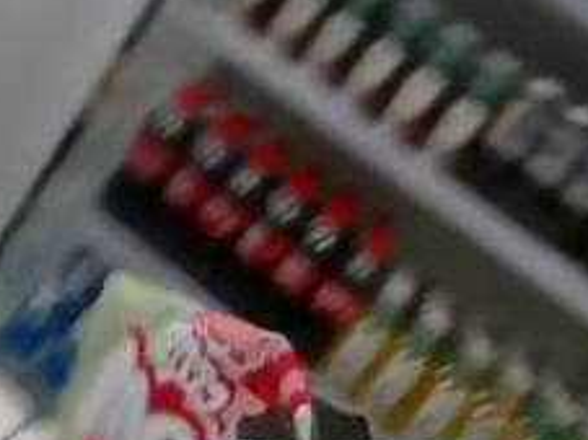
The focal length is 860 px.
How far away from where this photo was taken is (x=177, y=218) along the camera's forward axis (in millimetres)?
1298

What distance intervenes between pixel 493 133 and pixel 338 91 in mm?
237

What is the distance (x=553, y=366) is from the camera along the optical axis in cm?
155.0

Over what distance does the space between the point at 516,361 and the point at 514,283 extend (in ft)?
0.902

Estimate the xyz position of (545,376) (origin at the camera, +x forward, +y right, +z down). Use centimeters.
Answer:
(135.3, 39.0, 24.4)

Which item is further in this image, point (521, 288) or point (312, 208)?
point (521, 288)

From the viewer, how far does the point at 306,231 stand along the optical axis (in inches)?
50.52

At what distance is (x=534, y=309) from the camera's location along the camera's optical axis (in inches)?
61.35

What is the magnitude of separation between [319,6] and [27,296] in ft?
2.096

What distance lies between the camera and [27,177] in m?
2.022

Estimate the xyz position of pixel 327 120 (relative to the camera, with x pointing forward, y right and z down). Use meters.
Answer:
(1.257, 0.048, -0.145)

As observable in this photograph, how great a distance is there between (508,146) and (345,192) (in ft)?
1.010

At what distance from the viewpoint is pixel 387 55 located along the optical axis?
1.271 meters

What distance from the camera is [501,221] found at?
1233 millimetres

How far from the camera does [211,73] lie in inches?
62.88

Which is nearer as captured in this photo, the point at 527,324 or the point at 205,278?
the point at 205,278

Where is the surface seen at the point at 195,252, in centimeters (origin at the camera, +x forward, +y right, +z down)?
(130.4, -15.2, 5.0)

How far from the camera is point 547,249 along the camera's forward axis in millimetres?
1277

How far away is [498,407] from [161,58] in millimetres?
719

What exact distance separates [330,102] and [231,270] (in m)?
0.292
